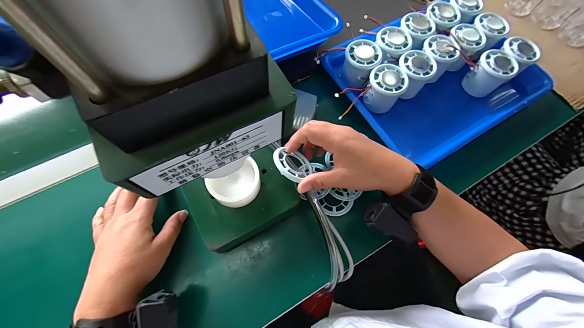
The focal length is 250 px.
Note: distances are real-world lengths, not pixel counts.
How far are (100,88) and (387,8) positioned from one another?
1.810 ft

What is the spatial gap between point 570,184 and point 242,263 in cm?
71.0

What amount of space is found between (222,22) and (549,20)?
71.7 cm

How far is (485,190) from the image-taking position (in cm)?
69.3

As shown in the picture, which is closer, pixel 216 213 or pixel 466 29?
pixel 216 213

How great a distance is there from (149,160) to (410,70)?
1.273 ft

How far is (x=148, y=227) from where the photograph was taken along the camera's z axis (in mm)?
290

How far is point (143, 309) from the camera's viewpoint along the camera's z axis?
0.237 metres

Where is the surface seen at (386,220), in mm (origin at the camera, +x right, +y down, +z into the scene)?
(108, 66, 290)

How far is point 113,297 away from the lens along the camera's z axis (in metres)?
0.240

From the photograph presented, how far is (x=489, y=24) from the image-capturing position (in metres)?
0.422

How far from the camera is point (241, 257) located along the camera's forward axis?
1.064 feet

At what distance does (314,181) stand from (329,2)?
0.462 metres

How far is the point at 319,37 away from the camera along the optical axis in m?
0.403

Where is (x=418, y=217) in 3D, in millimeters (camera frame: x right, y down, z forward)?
(154, 65, 306)

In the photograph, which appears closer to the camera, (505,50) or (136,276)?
(136,276)

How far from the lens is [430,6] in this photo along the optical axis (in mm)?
434

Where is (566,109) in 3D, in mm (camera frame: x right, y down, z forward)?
(492, -99, 452)

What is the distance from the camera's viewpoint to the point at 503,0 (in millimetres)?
534

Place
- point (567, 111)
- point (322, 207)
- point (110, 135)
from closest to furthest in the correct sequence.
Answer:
point (110, 135) → point (322, 207) → point (567, 111)

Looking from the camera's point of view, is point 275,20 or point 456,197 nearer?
point 456,197

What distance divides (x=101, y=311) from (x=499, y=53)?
61.6 cm

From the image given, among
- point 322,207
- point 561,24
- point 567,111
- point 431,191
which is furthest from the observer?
point 561,24
